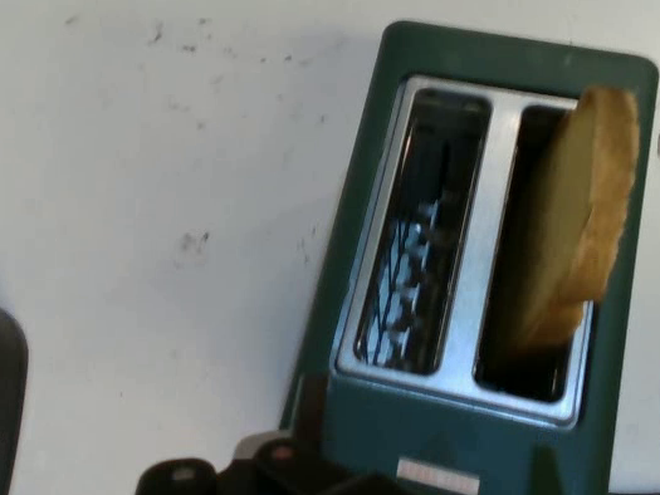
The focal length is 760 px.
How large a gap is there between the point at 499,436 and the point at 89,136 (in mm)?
362

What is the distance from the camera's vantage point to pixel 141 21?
55.5 cm

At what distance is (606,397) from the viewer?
0.284 m

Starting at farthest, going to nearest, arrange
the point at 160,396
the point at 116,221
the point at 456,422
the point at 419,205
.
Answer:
the point at 116,221 > the point at 160,396 > the point at 419,205 > the point at 456,422

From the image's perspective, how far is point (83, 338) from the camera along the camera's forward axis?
47.1cm

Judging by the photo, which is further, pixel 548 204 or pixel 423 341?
pixel 423 341

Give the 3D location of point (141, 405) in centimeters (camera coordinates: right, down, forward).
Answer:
(-11.1, 9.3, 45.3)

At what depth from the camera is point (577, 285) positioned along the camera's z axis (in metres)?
0.262

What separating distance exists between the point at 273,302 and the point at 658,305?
0.232 meters

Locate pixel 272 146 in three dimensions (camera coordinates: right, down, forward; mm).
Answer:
(-39, -68, 510)

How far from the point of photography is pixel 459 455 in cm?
27.7

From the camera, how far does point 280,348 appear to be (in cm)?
45.9

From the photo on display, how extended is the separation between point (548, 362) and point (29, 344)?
317 mm

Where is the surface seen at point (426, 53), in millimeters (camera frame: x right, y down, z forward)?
(44, -88, 343)

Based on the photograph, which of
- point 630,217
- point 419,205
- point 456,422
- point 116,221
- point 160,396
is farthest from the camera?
point 116,221

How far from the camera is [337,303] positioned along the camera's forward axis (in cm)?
30.5

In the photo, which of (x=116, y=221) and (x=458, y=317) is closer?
(x=458, y=317)

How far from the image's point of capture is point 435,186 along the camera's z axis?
407mm

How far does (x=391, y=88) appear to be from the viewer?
342 millimetres

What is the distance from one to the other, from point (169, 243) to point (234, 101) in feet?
0.362

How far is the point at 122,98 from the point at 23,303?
0.154 metres

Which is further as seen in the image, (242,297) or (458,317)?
(242,297)

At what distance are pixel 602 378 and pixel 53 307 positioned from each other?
0.336m
